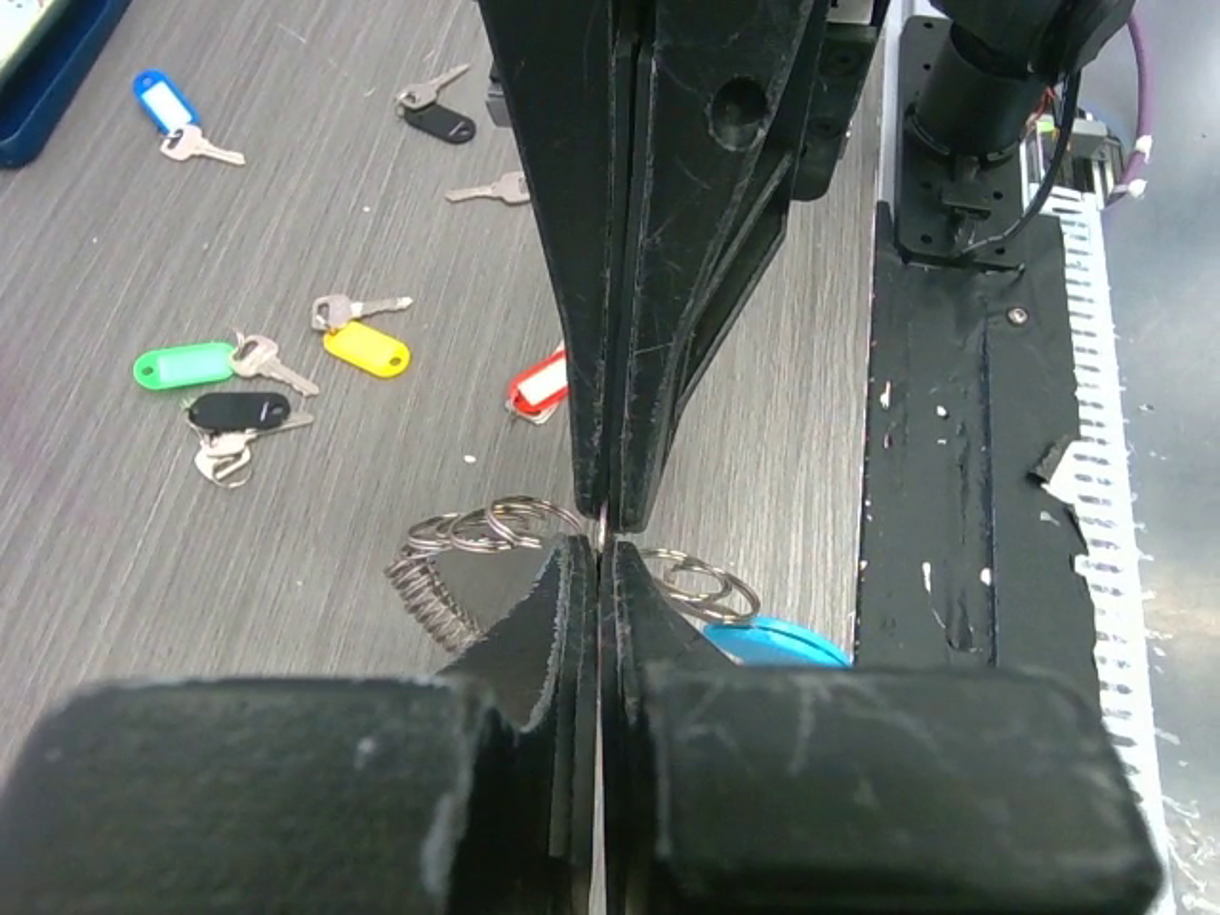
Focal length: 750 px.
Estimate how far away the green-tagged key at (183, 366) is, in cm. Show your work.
Real span ≈ 4.5 cm
Endpoints: (133, 373), (228, 360)
Span in pixels = √((228 - 133)² + (373 - 360)²) = 96 px
Distance from the camera = focal length × real span / span in pixels = 750 × 4.5 / 96 = 35.2 cm
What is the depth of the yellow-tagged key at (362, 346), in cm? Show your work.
Real span ≈ 4.5 cm
Endpoints: (330, 331), (406, 366)
Span in pixels = √((406 - 330)² + (366 - 331)²) = 84 px
Distance from the camera = focal length × real span / span in pixels = 750 × 4.5 / 84 = 40.2 cm
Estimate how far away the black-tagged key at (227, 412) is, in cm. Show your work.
Real span ≈ 4.8 cm
Endpoints: (187, 412), (288, 412)
Span in pixels = 288 - 187 = 101 px
Distance from the camera = focal length × real span / span in pixels = 750 × 4.8 / 101 = 35.6 cm
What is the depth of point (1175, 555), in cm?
34.6
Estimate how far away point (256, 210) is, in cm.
42.5
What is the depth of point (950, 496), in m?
0.357
